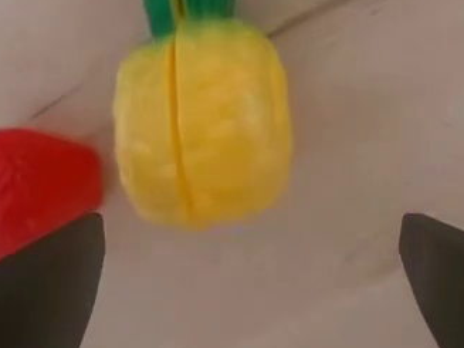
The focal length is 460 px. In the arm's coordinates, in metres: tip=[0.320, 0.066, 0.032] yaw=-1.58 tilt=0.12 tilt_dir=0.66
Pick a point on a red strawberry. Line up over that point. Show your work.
Red strawberry: at (29, 192)
Going straight down, the gripper lands at: (259, 216)
Offset right in the image ≈ -0.064 m
Offset up in the image ≈ 0.000 m
Image right, in the arm's axes = (cos(yaw), sin(yaw)) = (cos(-1.58), sin(-1.58)) = (-0.009, -1.000)
Image up, in the arm's axes = (-sin(yaw), cos(yaw)) = (1.000, -0.009)
Move = offset right · image right + offset up · image up = -0.064 · (-0.009, -1.000) + 0.000 · (1.000, -0.009) = (0.001, 0.064) m
Goal = tip + move = (0.320, 0.066) + (0.001, 0.064) = (0.321, 0.130) m
Distance to move = √(0.001² + 0.064²) = 0.064 m
Lined up before the move (within 0.02 m)? 0.064 ≥ 0.02, so no
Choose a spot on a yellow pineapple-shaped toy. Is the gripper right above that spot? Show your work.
Yellow pineapple-shaped toy: at (202, 117)
Going straight down, the gripper lands at: (259, 216)
Offset right in the image ≈ -0.013 m
Offset up in the image ≈ 0.025 m
Image right, in the arm's axes = (cos(yaw), sin(yaw)) = (cos(-1.58), sin(-1.58)) = (-0.009, -1.000)
Image up, in the arm's axes = (-sin(yaw), cos(yaw)) = (1.000, -0.009)
Move = offset right · image right + offset up · image up = -0.013 · (-0.009, -1.000) + 0.025 · (1.000, -0.009) = (0.025, 0.013) m
Goal = tip + move = (0.320, 0.066) + (0.025, 0.013) = (0.345, 0.079) m
Distance to move = √(0.025² + 0.013²) = 0.028 m
Lined up (within 0.02 m)? 0.028 ≥ 0.02, so no
